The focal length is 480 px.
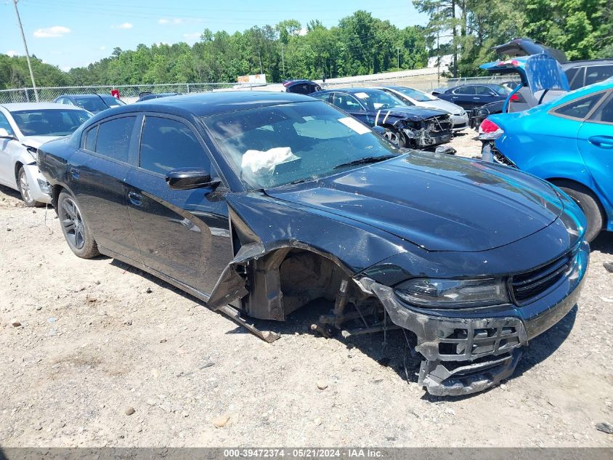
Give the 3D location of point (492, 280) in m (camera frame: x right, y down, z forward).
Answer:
(0.94, 0.25, 2.41)

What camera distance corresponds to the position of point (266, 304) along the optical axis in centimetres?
318

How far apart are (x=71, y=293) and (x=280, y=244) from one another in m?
2.83

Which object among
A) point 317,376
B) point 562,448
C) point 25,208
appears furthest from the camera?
point 25,208

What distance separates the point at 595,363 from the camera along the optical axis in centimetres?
294

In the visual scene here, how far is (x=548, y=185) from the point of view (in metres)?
3.56

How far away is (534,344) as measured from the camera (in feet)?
10.4

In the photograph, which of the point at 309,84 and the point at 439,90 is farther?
the point at 439,90

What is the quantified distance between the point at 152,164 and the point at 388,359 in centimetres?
238

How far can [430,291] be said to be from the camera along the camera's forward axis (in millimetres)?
2408

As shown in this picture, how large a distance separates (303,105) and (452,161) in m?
1.34

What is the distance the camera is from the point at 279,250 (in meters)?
2.96

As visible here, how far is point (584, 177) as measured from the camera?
4338 millimetres

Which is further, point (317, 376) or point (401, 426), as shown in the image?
point (317, 376)

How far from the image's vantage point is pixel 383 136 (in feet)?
14.5

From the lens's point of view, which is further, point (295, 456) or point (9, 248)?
point (9, 248)

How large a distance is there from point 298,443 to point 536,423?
1244 mm

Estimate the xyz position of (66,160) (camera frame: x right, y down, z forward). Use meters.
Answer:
(-2.47, -0.72, 4.89)

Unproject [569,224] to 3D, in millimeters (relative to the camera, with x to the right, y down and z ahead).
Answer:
(1617, -31, 2928)

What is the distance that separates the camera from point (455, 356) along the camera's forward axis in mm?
2437

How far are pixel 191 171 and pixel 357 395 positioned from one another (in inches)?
70.7

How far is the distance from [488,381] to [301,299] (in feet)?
4.47

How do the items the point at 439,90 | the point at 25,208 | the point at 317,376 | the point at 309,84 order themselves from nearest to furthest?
the point at 317,376 < the point at 25,208 < the point at 309,84 < the point at 439,90
